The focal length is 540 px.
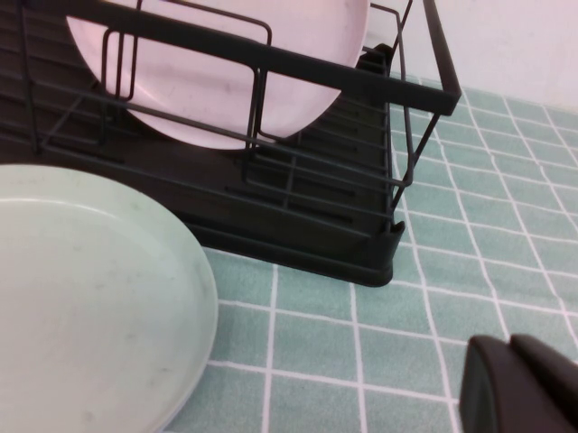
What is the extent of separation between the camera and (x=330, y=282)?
356mm

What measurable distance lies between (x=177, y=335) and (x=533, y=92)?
53.7 centimetres

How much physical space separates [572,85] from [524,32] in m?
0.10

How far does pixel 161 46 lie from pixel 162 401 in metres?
0.24

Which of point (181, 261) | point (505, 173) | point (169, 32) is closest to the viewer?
point (169, 32)

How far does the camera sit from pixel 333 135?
0.46 m

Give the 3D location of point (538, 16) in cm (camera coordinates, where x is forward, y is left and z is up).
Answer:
(57.8, -27.0, 21.7)

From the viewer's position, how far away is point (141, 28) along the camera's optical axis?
0.845ft

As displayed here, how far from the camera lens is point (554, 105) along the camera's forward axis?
2.126ft

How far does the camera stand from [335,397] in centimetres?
29.4

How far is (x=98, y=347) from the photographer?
0.896 feet

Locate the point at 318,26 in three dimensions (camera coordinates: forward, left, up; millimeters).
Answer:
(379, -25, 136)

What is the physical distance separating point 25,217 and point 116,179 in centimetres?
6.2

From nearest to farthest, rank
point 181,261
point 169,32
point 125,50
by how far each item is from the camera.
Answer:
point 169,32, point 181,261, point 125,50

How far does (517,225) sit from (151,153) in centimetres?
29.9

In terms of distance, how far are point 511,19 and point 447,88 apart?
14.84 inches

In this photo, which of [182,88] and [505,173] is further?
[505,173]

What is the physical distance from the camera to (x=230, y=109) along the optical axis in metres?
0.40

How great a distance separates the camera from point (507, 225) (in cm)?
45.2

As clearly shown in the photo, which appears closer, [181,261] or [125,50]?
[181,261]

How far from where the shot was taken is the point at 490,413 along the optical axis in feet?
0.30

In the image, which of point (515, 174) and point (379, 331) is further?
point (515, 174)

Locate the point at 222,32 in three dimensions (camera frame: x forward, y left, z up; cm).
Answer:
(25.7, 2.8, 8.9)
